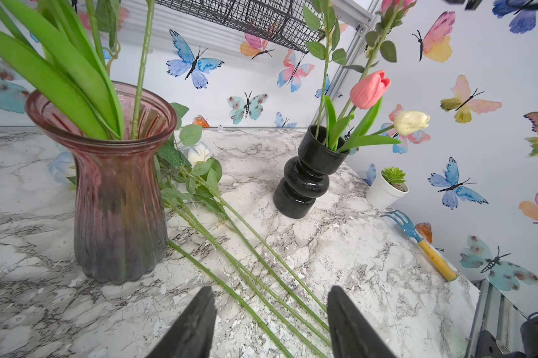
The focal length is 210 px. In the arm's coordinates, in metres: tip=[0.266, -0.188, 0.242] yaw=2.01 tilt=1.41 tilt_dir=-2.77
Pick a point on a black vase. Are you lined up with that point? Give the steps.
Black vase: at (308, 173)
Spot straight below the gripper: below the image
Offset right in the image ≈ 0.131 m
Offset up in the image ≈ 0.290 m
Image right, in the arm's axes = (cos(yaw), sin(yaw)) = (cos(2.01), sin(2.01)) = (-0.425, 0.905)
Image up, in the arm's axes = (-sin(yaw), cos(yaw)) = (-0.905, -0.425)
Move = offset right × image right + offset up × image up = 0.131 × (-0.425, 0.905) + 0.290 × (-0.905, -0.425) = (-0.318, -0.005) m
Goal = tip + move = (0.266, -0.188) + (-0.318, -0.005) = (-0.052, -0.193) m
Length of the move = √((-0.318)² + (-0.005)²) = 0.318 m
Lined up (within 0.02 m)? 0.318 ≥ 0.02, so no
